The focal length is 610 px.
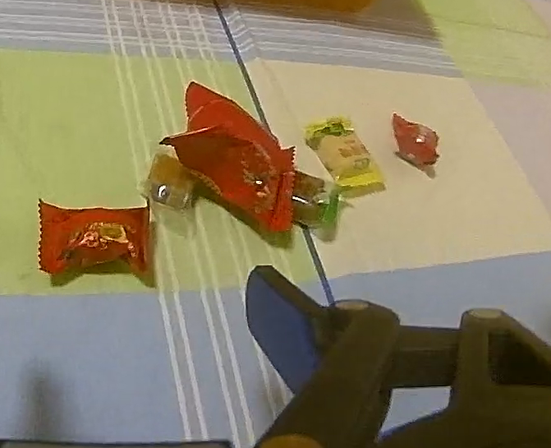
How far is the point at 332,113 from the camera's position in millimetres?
354

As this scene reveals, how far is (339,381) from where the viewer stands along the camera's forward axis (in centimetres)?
8.4

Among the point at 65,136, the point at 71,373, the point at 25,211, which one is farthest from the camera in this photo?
the point at 65,136

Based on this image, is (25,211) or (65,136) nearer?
(25,211)

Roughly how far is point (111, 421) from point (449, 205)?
0.218 m

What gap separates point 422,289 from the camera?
11.68 inches

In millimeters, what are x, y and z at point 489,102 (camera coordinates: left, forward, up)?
(-158, 420, 80)

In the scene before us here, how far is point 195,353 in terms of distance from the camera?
0.236 metres

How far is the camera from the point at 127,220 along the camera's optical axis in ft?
0.800

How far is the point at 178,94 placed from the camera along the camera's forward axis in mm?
322

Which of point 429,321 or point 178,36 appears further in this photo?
point 178,36

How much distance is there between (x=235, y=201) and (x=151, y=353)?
0.080 m

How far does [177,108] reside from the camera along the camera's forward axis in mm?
314

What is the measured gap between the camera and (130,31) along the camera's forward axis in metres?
0.339

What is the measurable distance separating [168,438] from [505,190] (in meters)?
0.256

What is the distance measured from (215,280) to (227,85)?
5.05 inches

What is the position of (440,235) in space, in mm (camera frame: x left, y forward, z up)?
(-90, 323, -8)

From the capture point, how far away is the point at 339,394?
8.1 cm

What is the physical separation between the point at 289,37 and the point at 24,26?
0.555 feet

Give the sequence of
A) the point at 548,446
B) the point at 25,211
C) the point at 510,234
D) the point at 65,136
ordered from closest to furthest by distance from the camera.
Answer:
1. the point at 548,446
2. the point at 25,211
3. the point at 65,136
4. the point at 510,234

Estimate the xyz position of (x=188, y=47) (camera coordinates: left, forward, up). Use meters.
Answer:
(0.050, 0.349, 0.104)

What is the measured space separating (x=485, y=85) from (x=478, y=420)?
0.401 meters
